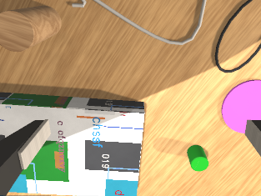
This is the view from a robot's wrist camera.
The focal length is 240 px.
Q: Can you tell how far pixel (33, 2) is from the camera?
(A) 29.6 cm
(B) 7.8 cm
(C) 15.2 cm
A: A
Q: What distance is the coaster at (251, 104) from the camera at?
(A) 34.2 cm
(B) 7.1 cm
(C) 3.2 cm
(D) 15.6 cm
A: A
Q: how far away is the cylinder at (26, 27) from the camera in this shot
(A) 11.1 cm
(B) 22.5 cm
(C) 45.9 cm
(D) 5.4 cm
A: B
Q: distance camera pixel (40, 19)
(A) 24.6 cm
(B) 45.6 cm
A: A
